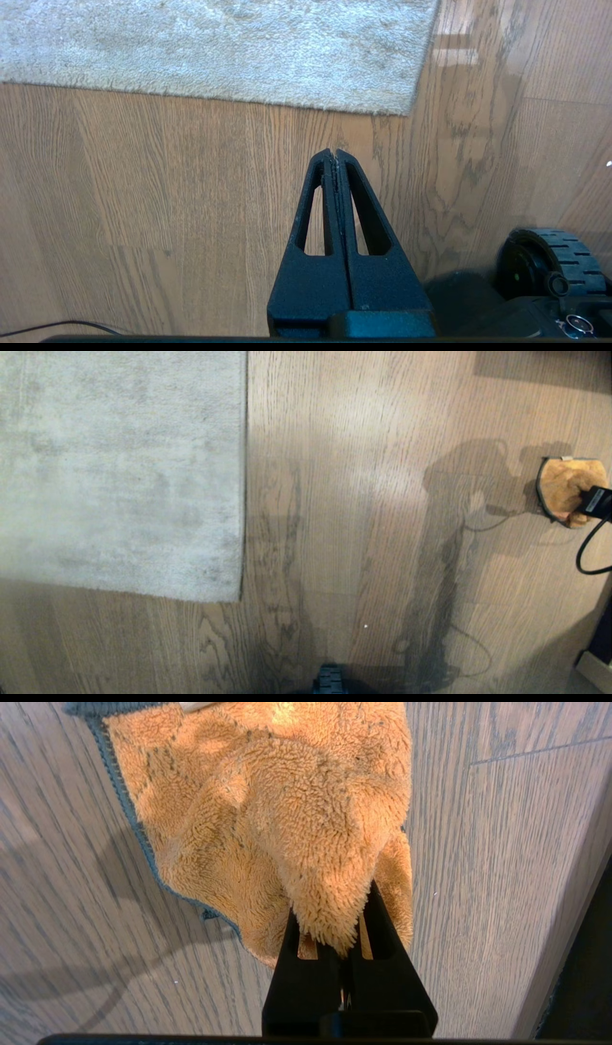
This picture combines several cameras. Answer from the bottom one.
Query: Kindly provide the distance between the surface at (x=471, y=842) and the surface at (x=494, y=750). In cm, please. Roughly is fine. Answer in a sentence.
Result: The surface at (x=494, y=750) lies at a distance from the surface at (x=471, y=842) of about 6 centimeters.
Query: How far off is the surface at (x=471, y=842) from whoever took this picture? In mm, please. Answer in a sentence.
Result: Along the camera's viewing axis, the surface at (x=471, y=842) is 193 millimeters out.
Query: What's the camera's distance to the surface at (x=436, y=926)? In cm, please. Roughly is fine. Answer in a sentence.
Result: The estimated depth of the surface at (x=436, y=926) from the camera is 22 centimeters.
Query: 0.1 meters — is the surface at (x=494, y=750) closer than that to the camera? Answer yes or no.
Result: No
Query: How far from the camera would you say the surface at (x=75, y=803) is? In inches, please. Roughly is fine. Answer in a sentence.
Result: Looking through the camera, the surface at (x=75, y=803) is about 5 inches away.
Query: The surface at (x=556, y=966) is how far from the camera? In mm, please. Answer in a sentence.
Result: The surface at (x=556, y=966) appears at a camera distance of 256 millimeters.
